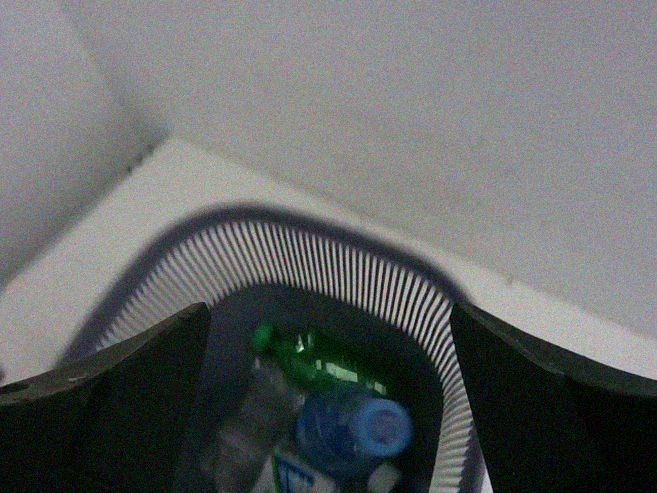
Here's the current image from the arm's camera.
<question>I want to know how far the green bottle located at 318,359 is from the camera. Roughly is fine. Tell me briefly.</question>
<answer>410 millimeters.</answer>
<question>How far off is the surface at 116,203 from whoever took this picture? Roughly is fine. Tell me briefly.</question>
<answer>680 millimeters.</answer>
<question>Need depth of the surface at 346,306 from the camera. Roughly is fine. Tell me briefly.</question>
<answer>I'd estimate 358 millimeters.</answer>
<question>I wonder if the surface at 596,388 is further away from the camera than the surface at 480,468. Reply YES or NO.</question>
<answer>NO.</answer>
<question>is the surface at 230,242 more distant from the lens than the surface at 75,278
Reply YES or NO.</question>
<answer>NO.</answer>
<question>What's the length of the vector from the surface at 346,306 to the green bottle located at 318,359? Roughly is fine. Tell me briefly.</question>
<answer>84 millimeters</answer>
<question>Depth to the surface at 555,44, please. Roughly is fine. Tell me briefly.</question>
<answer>That's 313 millimeters.</answer>
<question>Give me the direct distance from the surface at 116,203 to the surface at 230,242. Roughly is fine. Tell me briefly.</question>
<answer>Around 467 millimeters, point to point.</answer>
